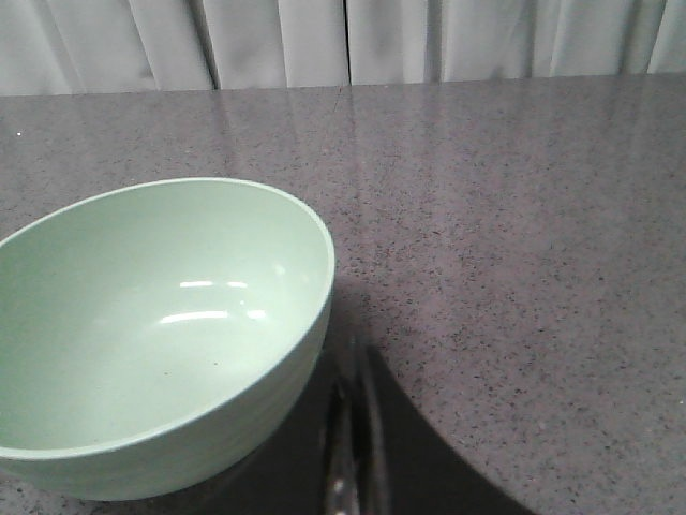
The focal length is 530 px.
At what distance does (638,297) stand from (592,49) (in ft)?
1.459

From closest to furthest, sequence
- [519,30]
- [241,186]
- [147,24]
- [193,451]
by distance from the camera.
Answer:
[193,451], [241,186], [519,30], [147,24]

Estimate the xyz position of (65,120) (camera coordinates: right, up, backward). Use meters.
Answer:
(-0.369, 0.168, -0.718)

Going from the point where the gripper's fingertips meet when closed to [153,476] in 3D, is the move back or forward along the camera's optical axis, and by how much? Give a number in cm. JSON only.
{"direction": "forward", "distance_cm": 8.7}

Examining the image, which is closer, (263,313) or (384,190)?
(263,313)

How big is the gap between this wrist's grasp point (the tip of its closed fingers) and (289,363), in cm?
10.6

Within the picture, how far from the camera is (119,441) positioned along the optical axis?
0.189 metres

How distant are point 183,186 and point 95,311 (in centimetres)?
9.7

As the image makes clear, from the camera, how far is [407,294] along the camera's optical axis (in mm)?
384

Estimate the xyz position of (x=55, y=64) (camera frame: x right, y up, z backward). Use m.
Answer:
(-0.418, 0.265, -0.784)

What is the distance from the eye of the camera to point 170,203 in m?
0.346

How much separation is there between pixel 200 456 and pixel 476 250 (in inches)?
10.88

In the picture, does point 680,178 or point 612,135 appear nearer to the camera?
point 680,178

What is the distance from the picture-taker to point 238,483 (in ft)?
0.224

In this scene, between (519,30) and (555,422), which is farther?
(519,30)

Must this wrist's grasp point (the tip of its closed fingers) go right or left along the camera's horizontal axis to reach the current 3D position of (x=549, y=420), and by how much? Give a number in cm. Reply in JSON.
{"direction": "right", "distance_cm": 11.2}

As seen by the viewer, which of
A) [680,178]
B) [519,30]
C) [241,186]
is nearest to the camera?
[241,186]

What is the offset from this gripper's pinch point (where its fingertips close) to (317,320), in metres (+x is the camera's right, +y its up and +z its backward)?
(-0.013, -0.001, -0.118)

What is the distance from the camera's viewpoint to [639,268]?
0.385m

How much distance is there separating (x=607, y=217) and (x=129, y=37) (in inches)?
25.84

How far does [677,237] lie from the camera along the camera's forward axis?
1.348 feet

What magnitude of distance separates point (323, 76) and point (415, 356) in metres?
0.521

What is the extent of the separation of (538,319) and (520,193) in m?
0.163

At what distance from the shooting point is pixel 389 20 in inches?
27.53

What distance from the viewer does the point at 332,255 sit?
26.6 cm

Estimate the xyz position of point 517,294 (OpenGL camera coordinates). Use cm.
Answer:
(12.5, -3.5, -37.4)

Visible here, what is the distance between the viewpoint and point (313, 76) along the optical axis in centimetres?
75.1
